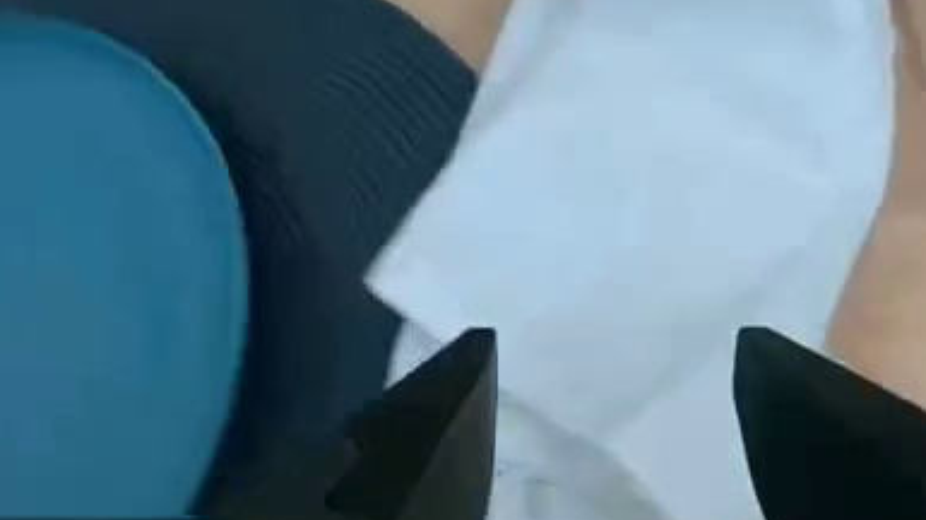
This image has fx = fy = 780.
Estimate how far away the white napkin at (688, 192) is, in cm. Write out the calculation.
Physical size ~ 13.4 cm
Endpoints: (472, 117), (856, 251)
Size in pixels = sqrt((856 - 472)**2 + (251 - 117)**2) = 407 px
Depth = focal length * physical size / size in pixels = 780 * 13.4 / 407 = 25.7 cm
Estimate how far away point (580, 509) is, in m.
0.233
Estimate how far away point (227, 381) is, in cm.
25.0
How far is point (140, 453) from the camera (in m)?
0.249
